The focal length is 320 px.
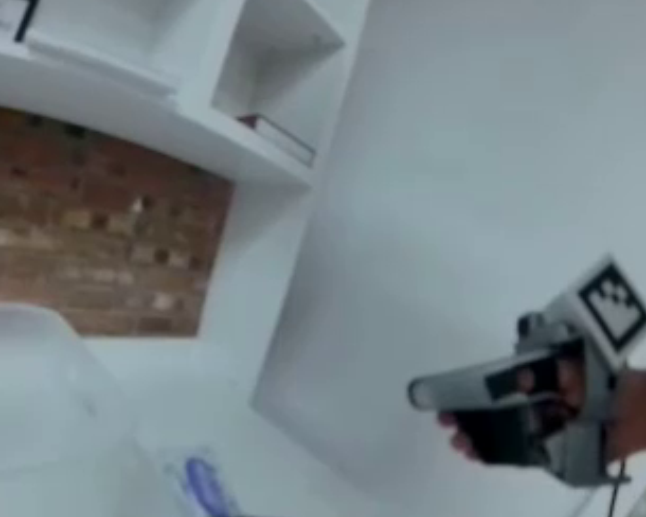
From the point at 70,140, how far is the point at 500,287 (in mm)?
965

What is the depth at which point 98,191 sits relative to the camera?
1.947 feet

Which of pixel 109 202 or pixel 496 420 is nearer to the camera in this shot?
pixel 496 420

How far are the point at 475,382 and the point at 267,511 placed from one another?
356 millimetres

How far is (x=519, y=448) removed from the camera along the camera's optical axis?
223 millimetres

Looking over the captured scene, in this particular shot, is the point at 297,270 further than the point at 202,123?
Yes

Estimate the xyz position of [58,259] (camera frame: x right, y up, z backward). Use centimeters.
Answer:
(-53.8, 3.5, -53.4)

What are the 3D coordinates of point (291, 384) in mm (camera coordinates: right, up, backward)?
(-92, -405, -986)

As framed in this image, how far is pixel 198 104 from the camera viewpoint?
17.38 inches

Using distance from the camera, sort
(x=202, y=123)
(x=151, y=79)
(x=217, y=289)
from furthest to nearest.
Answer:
(x=217, y=289)
(x=202, y=123)
(x=151, y=79)

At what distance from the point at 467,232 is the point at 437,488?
63.6 cm

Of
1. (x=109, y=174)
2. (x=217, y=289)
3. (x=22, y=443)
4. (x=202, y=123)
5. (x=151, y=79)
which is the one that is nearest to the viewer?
(x=22, y=443)

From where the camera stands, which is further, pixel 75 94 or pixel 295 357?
pixel 295 357

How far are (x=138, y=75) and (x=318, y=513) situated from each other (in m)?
0.658

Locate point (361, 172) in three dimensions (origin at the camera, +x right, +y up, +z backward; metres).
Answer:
(0.115, 0.255, -1.014)

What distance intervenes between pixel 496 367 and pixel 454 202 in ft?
2.307

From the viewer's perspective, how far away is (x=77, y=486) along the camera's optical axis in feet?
0.336

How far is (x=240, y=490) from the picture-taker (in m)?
0.380

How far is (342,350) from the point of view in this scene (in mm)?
923

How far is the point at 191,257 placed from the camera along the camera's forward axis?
818mm

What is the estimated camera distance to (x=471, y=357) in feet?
2.431

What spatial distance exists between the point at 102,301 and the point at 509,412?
76.9 cm

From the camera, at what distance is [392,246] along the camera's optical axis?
2.994 feet
